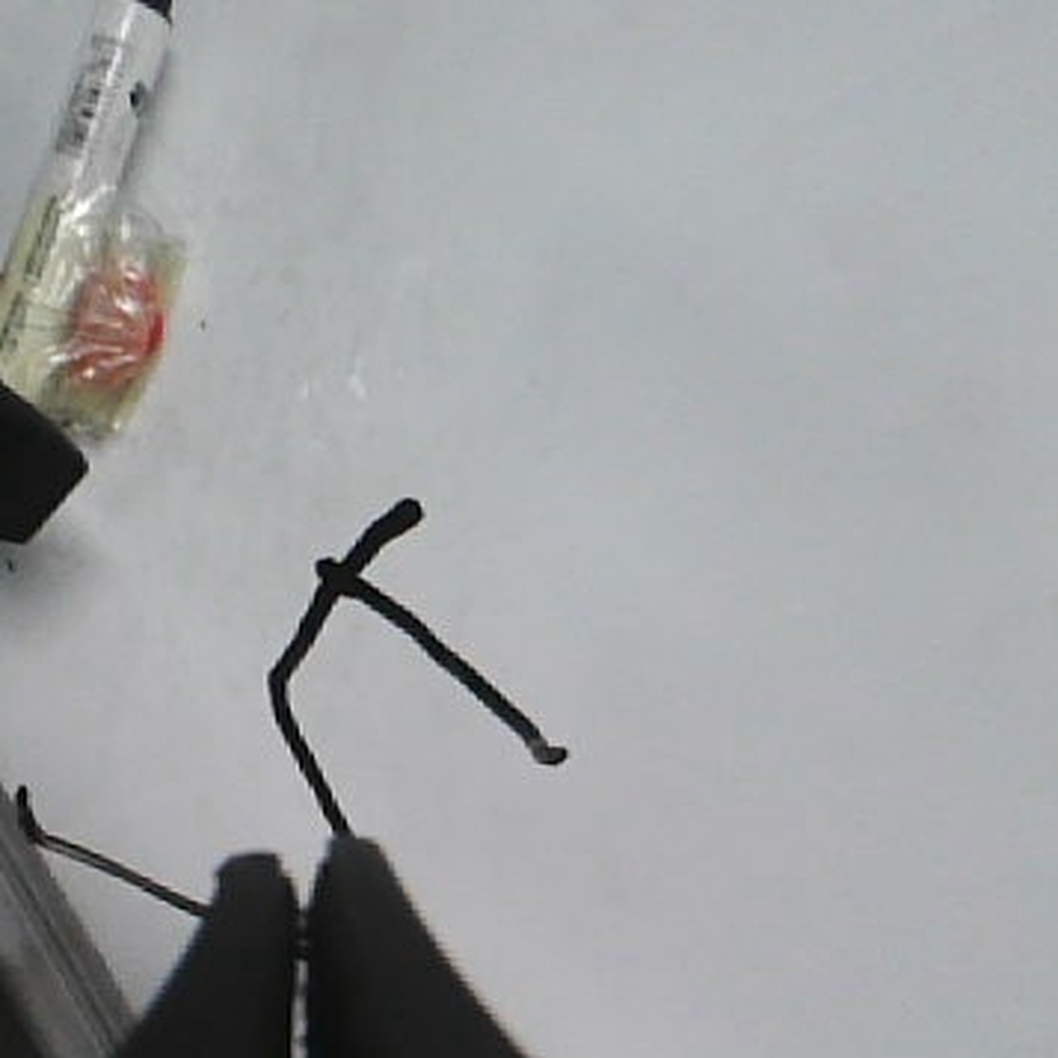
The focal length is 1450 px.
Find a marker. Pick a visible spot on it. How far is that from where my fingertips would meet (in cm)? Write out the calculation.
Where the fingertips would meet: pixel (328, 955), depth: about 11.7 cm
Marker: pixel (120, 60), depth: about 32.2 cm
Forward = object depth - fingertip depth = 32.2 - 11.7 = 20.5 cm
Right of the fingertips: about -4.5 cm
Down from the fingertips: about -14.2 cm
Total distance = sqrt(forward^2 + right^2 + down^2) = sqrt(20.5^2 + (-4.5)^2 + (-14.2)^2) = 25.3 cm
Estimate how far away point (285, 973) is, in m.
0.091
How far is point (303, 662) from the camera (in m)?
0.285
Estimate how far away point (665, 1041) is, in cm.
24.6
